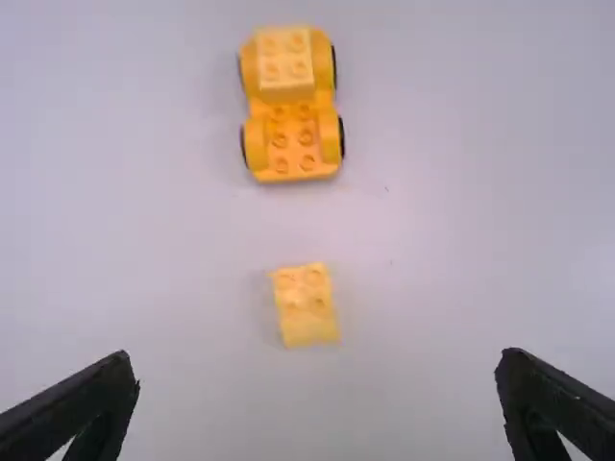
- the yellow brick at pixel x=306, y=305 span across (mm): 33
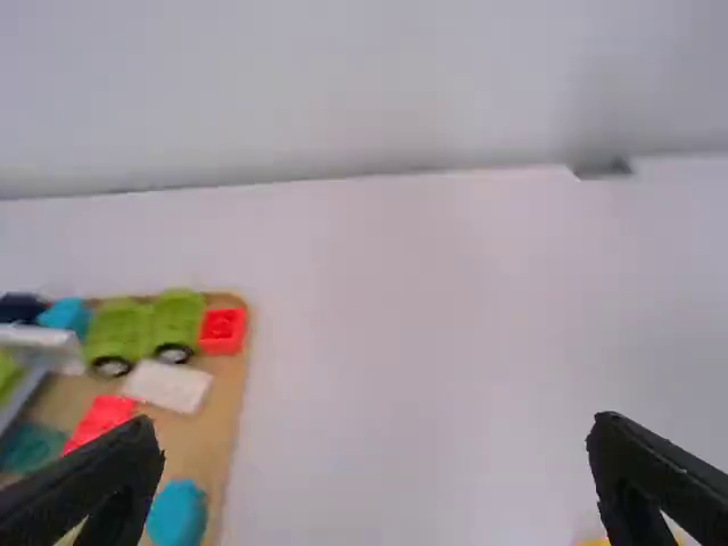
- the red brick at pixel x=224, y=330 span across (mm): 37
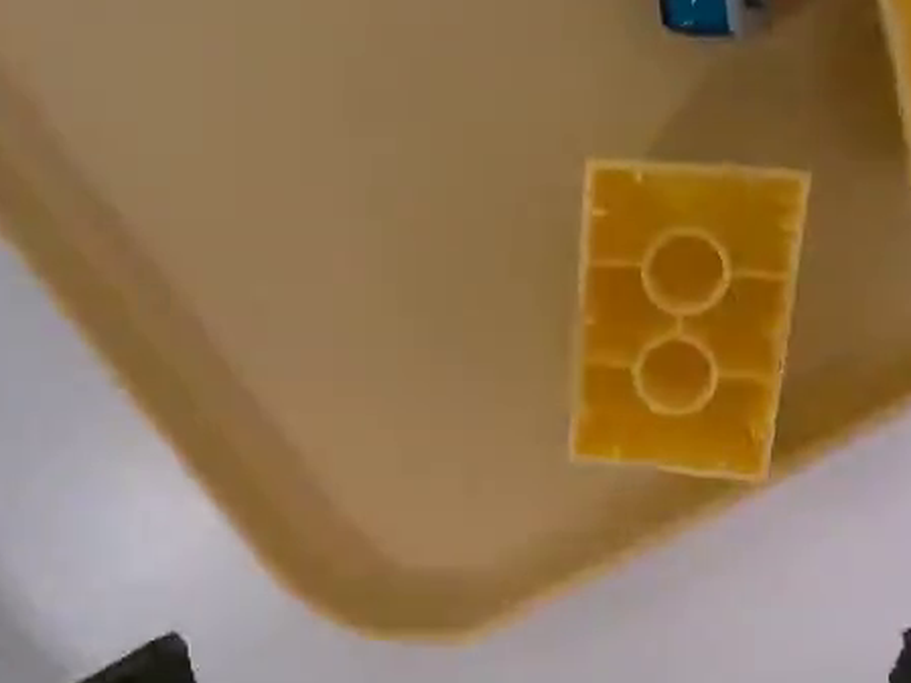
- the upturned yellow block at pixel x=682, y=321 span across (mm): 33
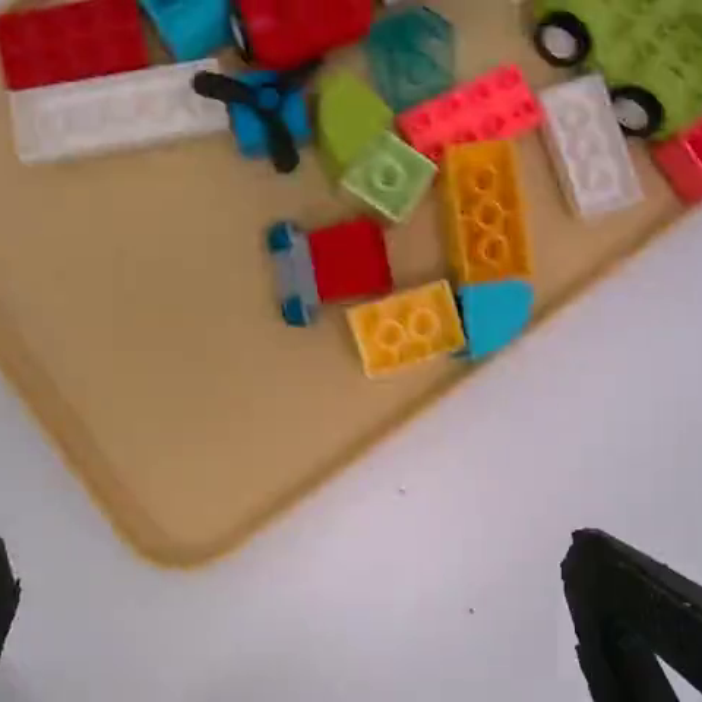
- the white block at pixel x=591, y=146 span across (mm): 35
